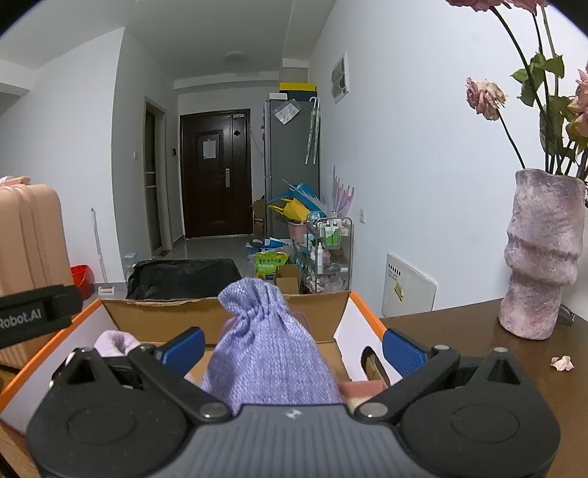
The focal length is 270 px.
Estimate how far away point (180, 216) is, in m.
4.164
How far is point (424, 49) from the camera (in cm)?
70.5
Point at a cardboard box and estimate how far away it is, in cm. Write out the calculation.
Pixel: (289, 276)
Edge pixels: (274, 279), (301, 279)
Size in pixels = 301 - 274 = 27 px
True size ≈ 19.1 cm
Depth = focal length · true size / size in pixels = 270 · 19.1 / 27 = 191.0 cm
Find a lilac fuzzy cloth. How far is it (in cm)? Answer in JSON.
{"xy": [266, 360], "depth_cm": 13.8}
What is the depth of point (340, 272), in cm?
190.4
